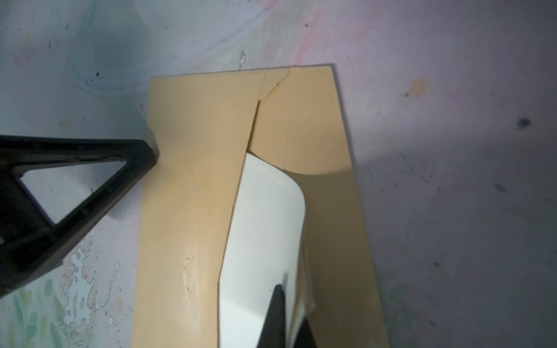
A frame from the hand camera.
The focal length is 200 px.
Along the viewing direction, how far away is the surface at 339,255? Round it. 3 inches from the camera.
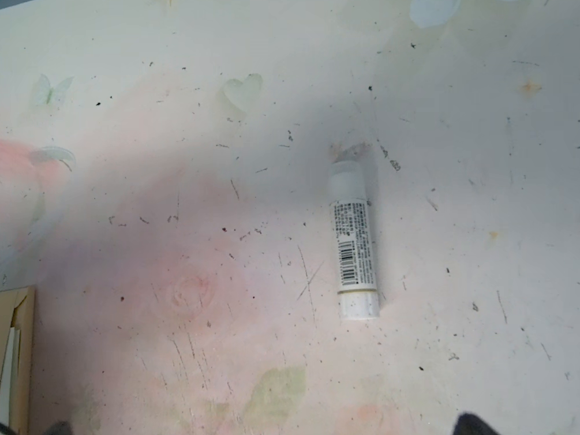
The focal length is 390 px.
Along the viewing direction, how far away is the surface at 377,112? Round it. 12 inches from the camera.
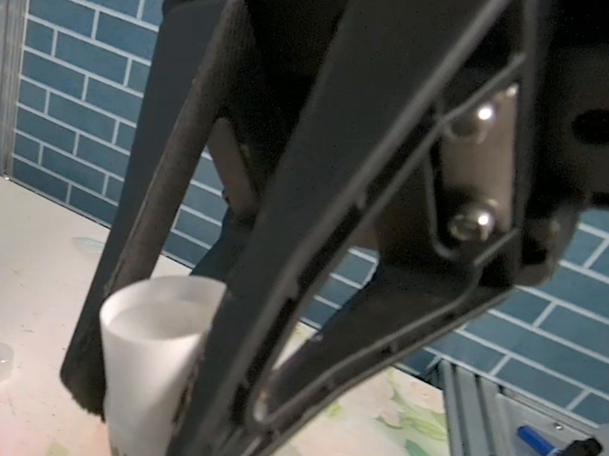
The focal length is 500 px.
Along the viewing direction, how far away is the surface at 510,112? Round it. 4 inches from the camera.
